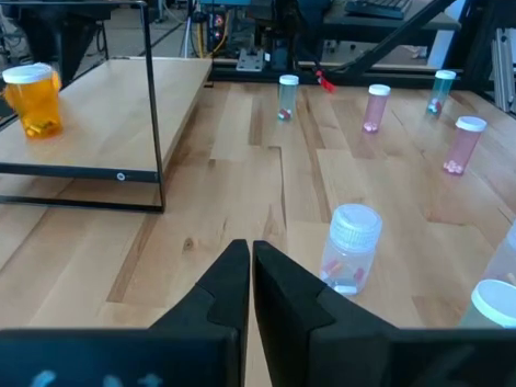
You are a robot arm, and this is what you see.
If the picture were mirrored top-to-bottom, would the white cap located at [502, 300] then sit nearer the bottom edge than the pink bottle located at [470, 124]?
no

If the camera had to face the white cap located at [502, 300] squarely, which way would it rotate, left or right?
right

Is it false that the pink bottle located at [470, 124] sits left of the photo's centre?
yes

To measure how far the white cap located at [502, 300] is from the gripper, holding the tape's zero end at the white cap located at [502, 300], which way would the tape run as seen from the camera, right or left?
left

With y measured upward from the image's bottom edge, which of the pink bottle located at [470, 124] or the white cap located at [502, 300] comes first when sorting by y ascending?
the white cap

